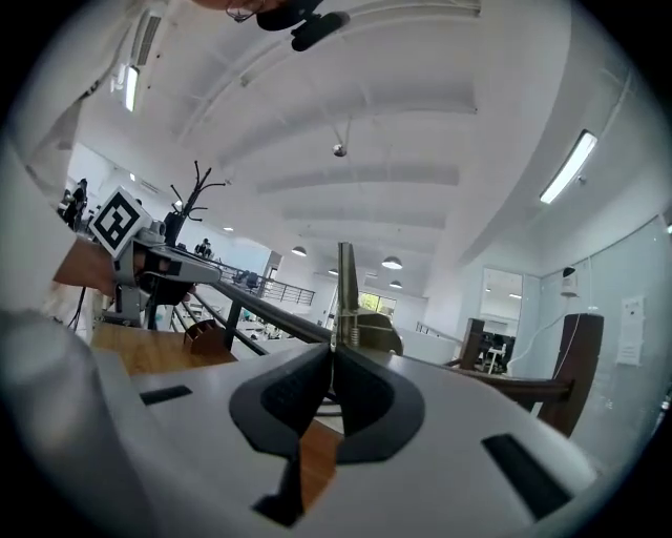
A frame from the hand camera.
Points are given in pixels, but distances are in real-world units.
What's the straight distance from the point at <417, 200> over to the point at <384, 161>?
46.8 inches
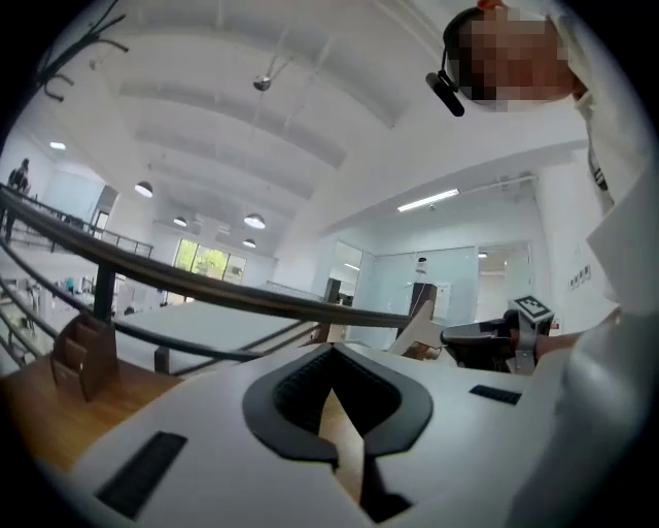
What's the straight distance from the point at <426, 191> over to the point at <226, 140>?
154.6 inches
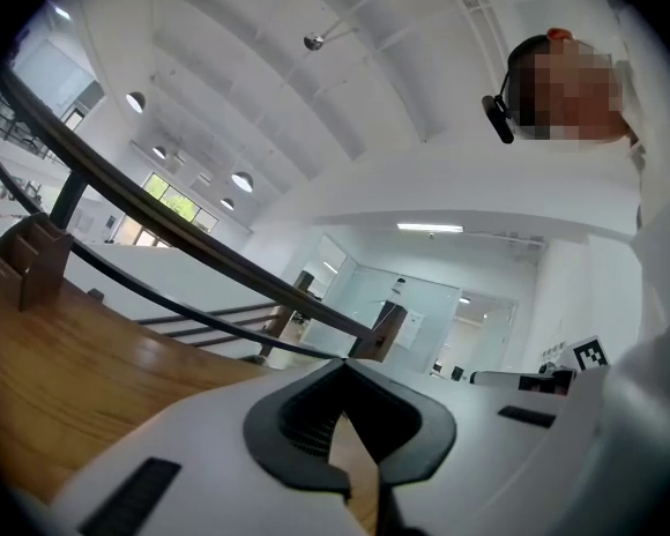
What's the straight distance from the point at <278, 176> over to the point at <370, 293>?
154.6 inches
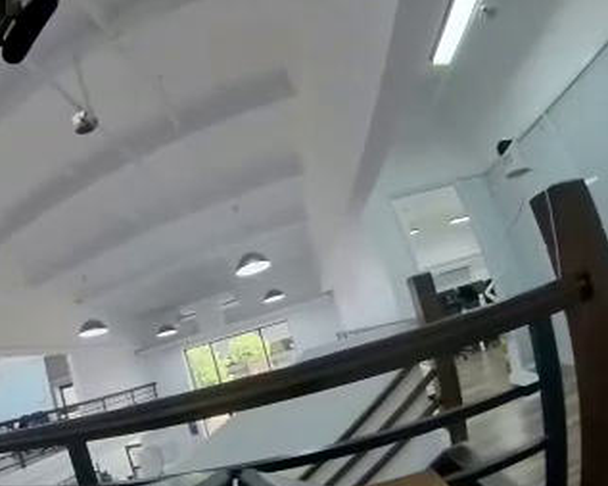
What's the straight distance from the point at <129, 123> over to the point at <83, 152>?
26.0 inches
